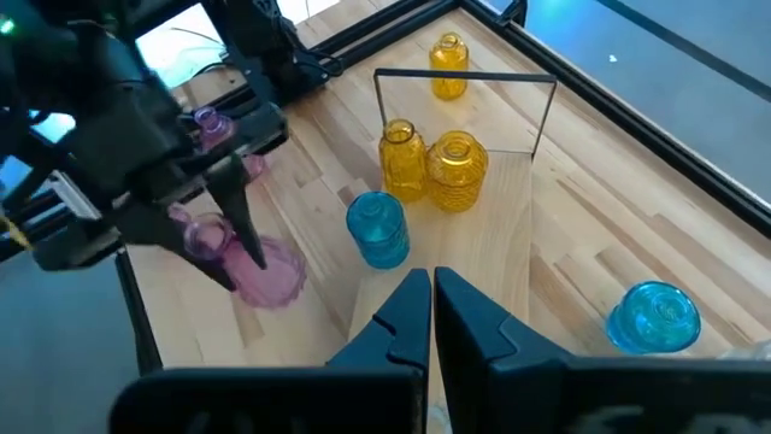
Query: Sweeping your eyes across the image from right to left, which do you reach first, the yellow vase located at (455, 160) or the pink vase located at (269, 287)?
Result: the yellow vase
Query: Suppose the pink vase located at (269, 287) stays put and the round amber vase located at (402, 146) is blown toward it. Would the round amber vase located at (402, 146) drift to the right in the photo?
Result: no
